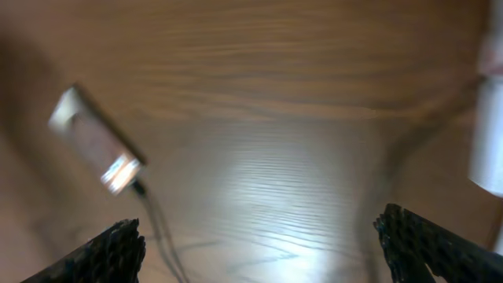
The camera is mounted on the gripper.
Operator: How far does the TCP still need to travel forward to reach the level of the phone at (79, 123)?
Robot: Approximately 27.8 cm
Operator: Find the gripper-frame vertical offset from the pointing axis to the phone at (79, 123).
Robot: Down 6.1 cm
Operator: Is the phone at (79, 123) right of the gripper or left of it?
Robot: Left
